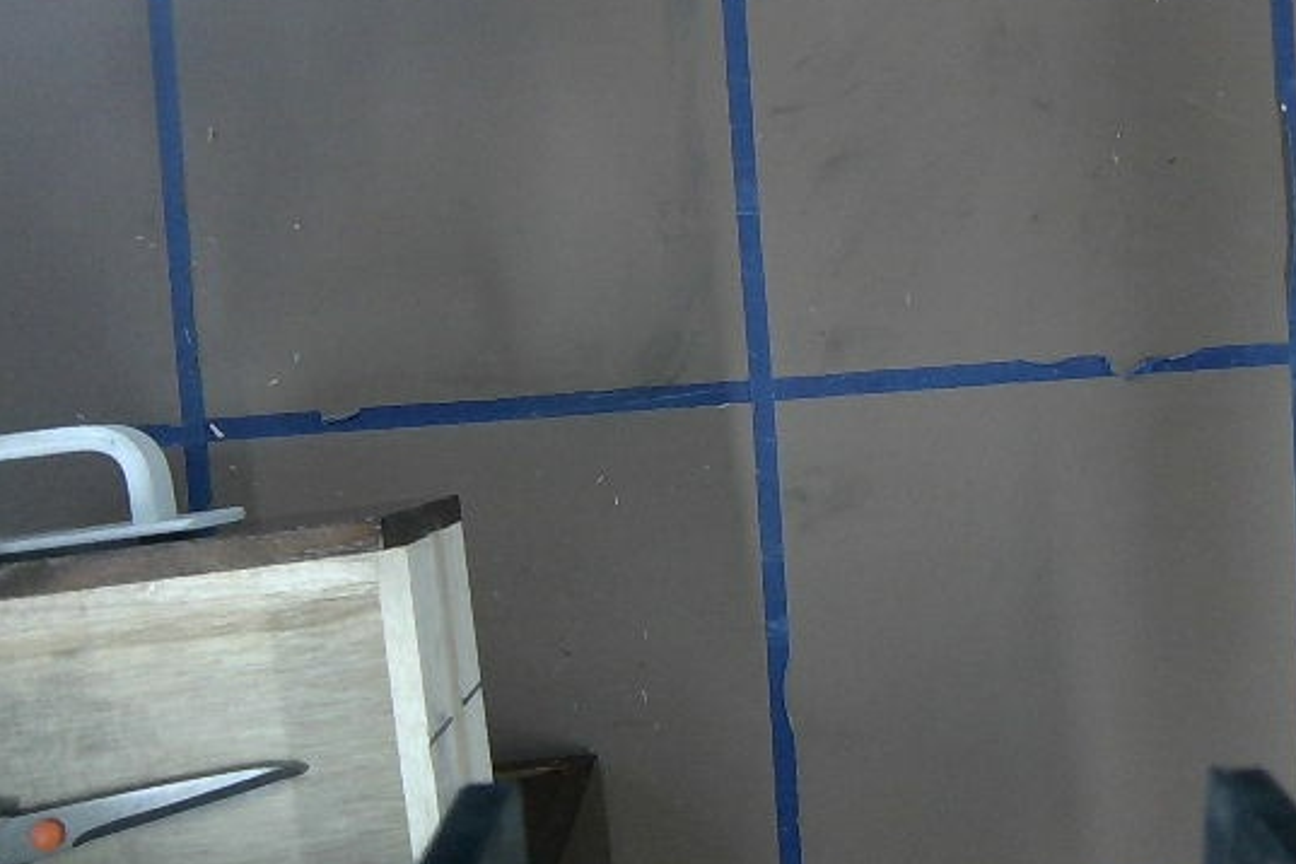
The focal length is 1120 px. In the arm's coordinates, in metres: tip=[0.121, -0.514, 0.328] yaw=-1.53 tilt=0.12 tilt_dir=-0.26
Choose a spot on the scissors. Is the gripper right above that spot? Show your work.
Scissors: at (51, 829)
Where the gripper would land: (780, 537)
Gap right in the image ≈ -0.240 m
Gap up in the image ≈ -0.075 m
Image right, in the arm's axes = (cos(yaw), sin(yaw)) = (cos(-1.53), sin(-1.53)) = (0.041, -0.999)
Image up, in the arm's axes = (-sin(yaw), cos(yaw)) = (0.999, 0.041)
Move = gap right × image right + gap up × image up = -0.240 × (0.041, -0.999) + (-0.075) × (0.999, 0.041) = (-0.085, 0.237) m
Target = tip + move = (0.121, -0.514) + (-0.085, 0.237) = (0.036, -0.277) m
Distance to move = √((-0.085)² + 0.237²) = 0.252 m
Lined up (within 0.02 m)? 0.252 ≥ 0.02, so no
